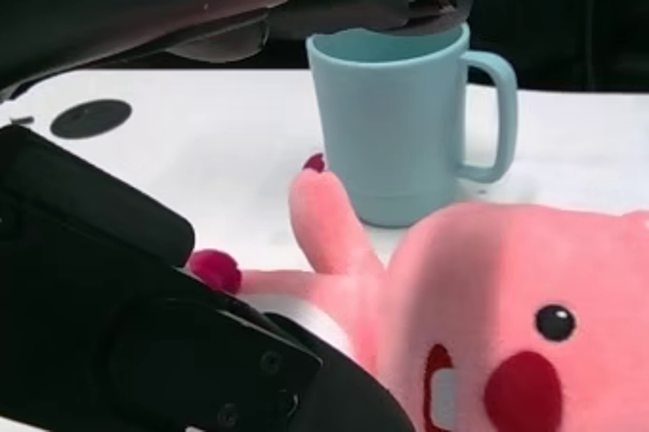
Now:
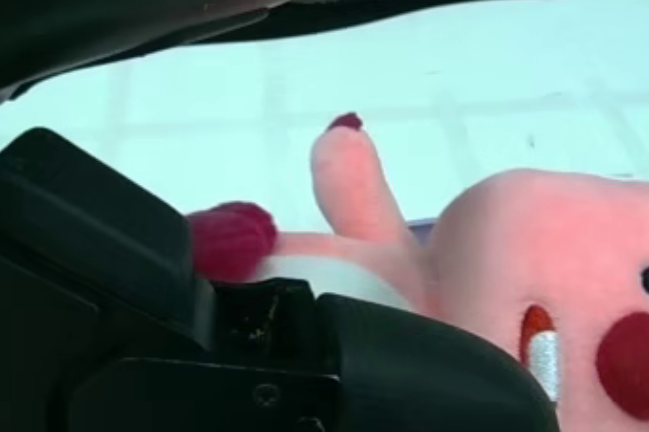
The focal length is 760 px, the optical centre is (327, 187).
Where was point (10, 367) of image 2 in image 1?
on the gripper
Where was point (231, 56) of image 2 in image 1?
out of view
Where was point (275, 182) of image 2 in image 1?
out of view
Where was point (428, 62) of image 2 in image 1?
out of view
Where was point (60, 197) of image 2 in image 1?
on the gripper
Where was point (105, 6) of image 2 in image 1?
on the gripper
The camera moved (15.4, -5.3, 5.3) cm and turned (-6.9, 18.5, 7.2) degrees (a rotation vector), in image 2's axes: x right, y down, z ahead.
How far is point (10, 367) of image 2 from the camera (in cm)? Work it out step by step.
Same point in image 1: it moves with the camera, so can't triangulate
Depth ≈ 8.9 cm
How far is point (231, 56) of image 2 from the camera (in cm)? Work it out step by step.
Same point in image 1: out of view, so can't triangulate
Depth ≈ 46.1 cm
